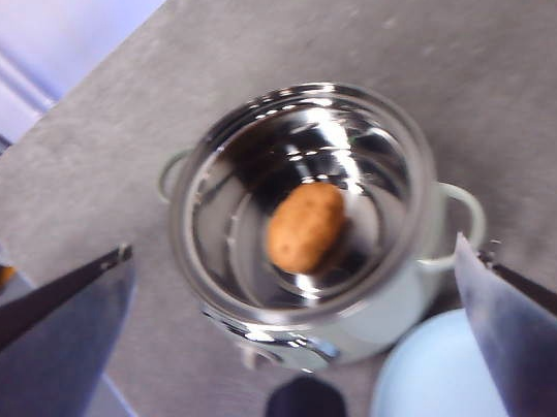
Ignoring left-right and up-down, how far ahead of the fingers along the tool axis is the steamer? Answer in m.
0.259 metres
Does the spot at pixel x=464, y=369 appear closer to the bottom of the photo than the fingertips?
yes
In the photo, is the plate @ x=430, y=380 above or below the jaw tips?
below
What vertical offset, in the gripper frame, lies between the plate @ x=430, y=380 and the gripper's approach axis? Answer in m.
down by 0.251 metres
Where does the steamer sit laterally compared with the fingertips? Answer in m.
left by 0.104 metres
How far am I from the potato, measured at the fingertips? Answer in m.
0.285 metres
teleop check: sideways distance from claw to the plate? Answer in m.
right by 0.116 metres
